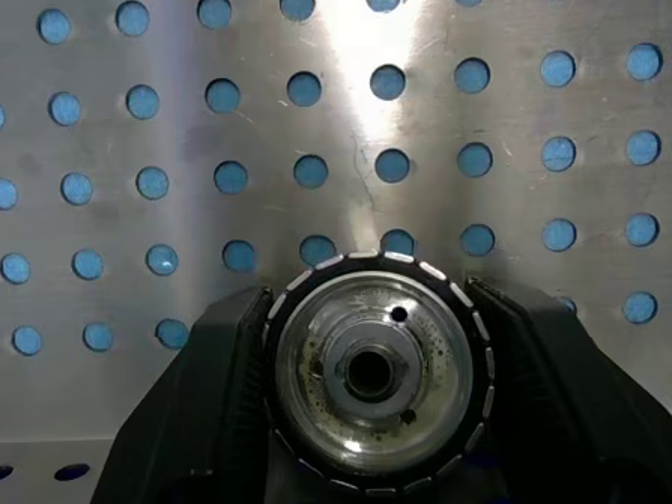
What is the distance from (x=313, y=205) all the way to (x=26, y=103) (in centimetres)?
6.0

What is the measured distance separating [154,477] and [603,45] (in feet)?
0.331

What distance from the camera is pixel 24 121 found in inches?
4.42

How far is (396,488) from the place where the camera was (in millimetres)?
92

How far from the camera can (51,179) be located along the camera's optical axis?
11.4cm

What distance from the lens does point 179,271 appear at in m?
0.115

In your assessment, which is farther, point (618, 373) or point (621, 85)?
point (621, 85)

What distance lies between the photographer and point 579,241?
0.112 m

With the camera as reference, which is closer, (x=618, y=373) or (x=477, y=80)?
(x=618, y=373)

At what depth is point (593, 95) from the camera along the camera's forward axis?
108mm

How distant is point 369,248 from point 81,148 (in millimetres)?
59

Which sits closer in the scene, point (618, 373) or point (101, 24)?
point (618, 373)

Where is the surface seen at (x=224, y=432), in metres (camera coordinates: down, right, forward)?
(0.020, -0.013, 0.068)

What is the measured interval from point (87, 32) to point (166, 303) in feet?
0.178

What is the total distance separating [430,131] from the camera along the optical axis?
0.358 feet

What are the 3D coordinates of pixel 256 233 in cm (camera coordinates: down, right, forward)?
(-0.4, -1.5, 11.3)

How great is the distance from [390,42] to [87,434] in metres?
0.099

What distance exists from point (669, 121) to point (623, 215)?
0.019 m

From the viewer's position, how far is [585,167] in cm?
11.0

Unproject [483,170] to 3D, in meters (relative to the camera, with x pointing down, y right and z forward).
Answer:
(-0.015, 0.027, 0.110)

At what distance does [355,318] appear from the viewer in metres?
0.096
